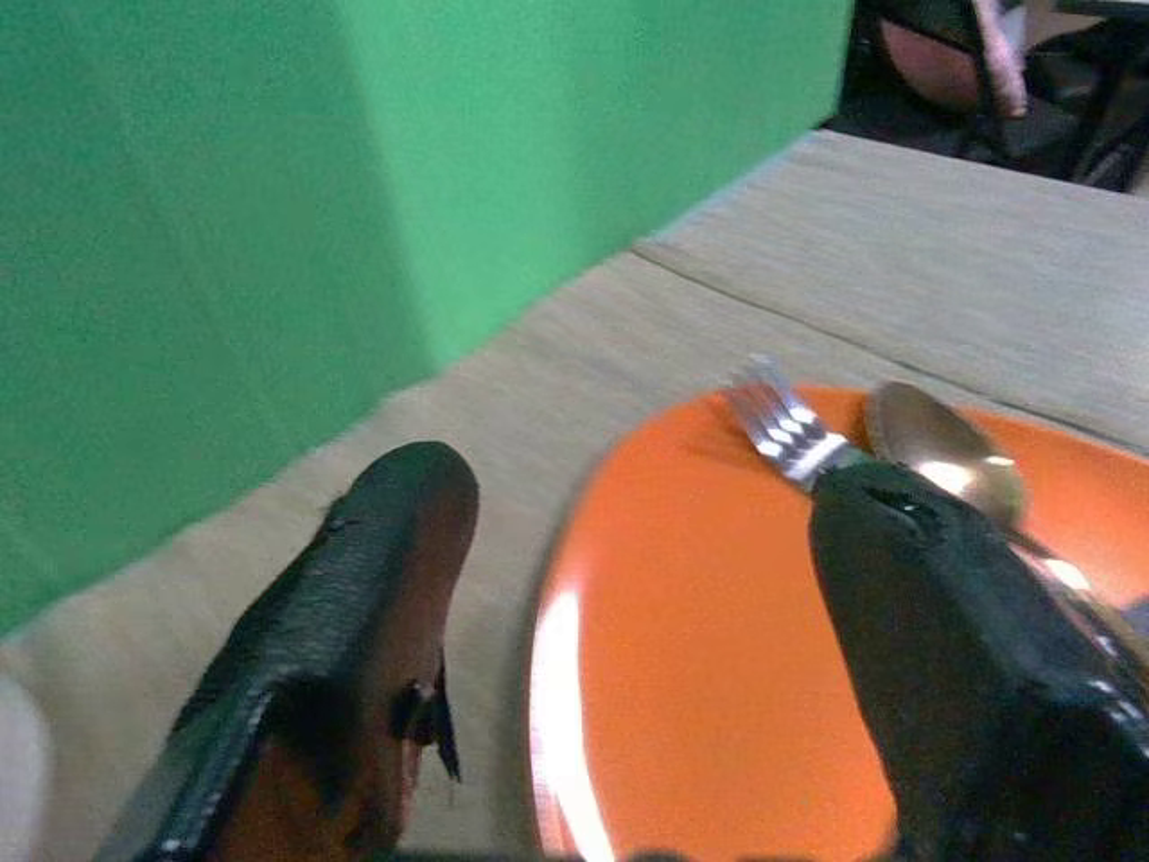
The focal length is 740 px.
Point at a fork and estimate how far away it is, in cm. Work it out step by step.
Location: (783, 426)
Edge pixels: (763, 456), (810, 409)
Span in pixels = sqrt((810 - 763)^2 + (456 - 409)^2) = 66 px
Real span ≈ 2.4 cm
Distance = focal length * real span / span in pixels = 740 * 2.4 / 66 = 26.9 cm
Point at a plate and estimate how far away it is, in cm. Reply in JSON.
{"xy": [701, 731], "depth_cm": 19.9}
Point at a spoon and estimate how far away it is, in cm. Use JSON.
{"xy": [916, 431], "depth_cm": 25.4}
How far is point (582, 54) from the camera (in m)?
0.319
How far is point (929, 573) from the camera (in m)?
0.071
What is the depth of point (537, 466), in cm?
28.6
